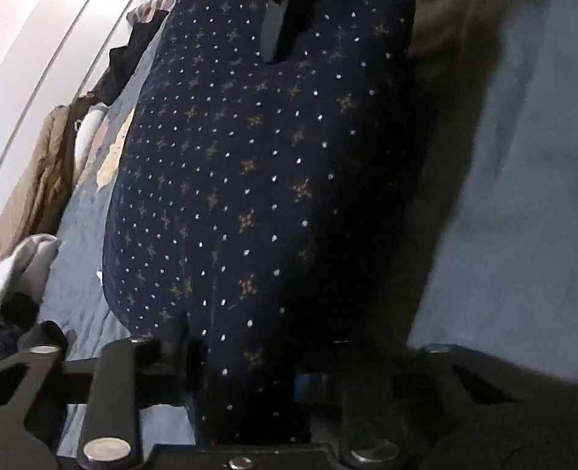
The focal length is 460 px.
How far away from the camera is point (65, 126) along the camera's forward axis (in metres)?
1.38

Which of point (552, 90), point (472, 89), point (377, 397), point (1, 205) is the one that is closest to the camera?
point (377, 397)

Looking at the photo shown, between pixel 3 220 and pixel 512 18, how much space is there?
60.67 inches

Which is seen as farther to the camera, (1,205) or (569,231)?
(1,205)

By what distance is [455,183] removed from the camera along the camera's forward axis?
0.13 meters

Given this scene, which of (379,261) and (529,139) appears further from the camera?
(379,261)

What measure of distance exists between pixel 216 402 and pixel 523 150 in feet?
0.36

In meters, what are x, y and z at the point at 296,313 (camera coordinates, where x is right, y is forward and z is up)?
(0.002, 0.122, -0.021)

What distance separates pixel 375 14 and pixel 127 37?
182.7cm

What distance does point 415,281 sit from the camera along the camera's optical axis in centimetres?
12.8

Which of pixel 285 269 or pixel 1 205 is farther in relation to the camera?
pixel 1 205

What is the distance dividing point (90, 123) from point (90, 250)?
92.1 centimetres

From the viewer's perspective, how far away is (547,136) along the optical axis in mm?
107

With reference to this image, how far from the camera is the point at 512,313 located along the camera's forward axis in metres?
0.10

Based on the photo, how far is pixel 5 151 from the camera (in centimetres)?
147.1

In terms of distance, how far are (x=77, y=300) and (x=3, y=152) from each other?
1.27 meters

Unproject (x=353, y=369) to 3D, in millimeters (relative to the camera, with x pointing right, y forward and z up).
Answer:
(14, 93, -28)

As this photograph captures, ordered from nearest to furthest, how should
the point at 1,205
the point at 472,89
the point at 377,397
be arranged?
the point at 377,397 < the point at 472,89 < the point at 1,205

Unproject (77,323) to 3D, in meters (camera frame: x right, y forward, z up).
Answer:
(-0.246, 0.492, -0.107)

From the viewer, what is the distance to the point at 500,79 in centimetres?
12.7

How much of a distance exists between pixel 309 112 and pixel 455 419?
8.8 centimetres

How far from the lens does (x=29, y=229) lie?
123.2cm

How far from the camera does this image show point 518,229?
10.6 centimetres
